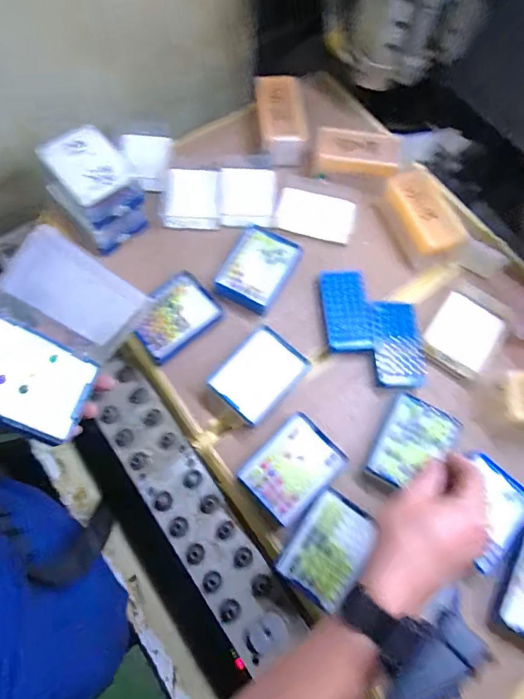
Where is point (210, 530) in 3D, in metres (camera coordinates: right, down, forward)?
(-0.060, 0.211, 0.483)

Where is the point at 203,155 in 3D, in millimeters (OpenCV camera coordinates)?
(-90, -300, 642)

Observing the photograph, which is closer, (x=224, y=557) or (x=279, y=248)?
(x=224, y=557)

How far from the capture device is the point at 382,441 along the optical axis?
475 millimetres

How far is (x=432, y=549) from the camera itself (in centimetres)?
31.3

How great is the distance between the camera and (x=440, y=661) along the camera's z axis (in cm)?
26.9

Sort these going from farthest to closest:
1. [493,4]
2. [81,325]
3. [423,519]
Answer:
[493,4] > [81,325] > [423,519]

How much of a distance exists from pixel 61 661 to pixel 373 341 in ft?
1.487

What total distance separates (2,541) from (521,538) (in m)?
0.517

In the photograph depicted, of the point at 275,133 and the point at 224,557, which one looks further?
the point at 275,133

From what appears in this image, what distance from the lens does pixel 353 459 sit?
502 millimetres

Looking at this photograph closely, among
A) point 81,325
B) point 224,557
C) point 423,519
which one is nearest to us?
point 423,519

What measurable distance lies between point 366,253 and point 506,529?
0.383m

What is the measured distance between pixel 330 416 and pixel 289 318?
0.145 m

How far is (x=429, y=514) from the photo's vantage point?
33.0cm

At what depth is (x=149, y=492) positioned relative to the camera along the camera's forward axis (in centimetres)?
49.5

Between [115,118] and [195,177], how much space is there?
5.98 inches

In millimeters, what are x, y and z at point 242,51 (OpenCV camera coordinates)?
(-33, -499, 695)

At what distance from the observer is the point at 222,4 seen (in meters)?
0.627

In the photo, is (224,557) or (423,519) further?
(224,557)

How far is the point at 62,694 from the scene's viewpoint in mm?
357

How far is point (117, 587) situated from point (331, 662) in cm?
31.3

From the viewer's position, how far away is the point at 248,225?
0.592m
